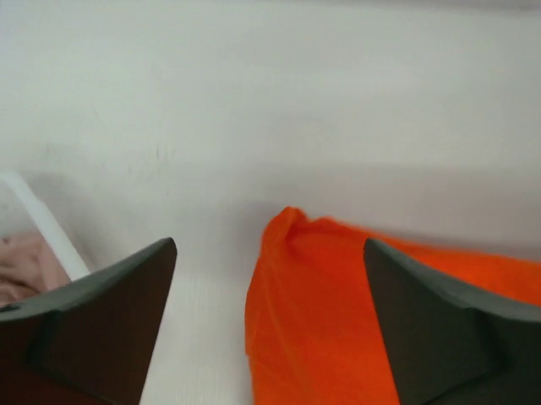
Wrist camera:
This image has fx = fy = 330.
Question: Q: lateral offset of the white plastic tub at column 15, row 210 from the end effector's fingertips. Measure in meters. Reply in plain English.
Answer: Laterally, the white plastic tub at column 15, row 210 lies away from the gripper tips by 0.269 m left.

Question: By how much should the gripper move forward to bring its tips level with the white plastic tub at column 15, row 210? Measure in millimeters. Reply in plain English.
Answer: In the pointing direction, the distance still to close between the jaws and the white plastic tub at column 15, row 210 is 134 mm.

